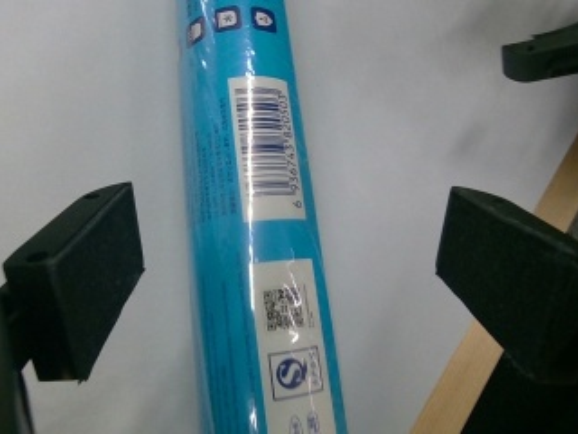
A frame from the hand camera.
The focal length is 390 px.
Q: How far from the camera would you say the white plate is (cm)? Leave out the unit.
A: Can't see any white plate
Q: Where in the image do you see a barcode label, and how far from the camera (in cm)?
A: (268,143), 15.5 centimeters
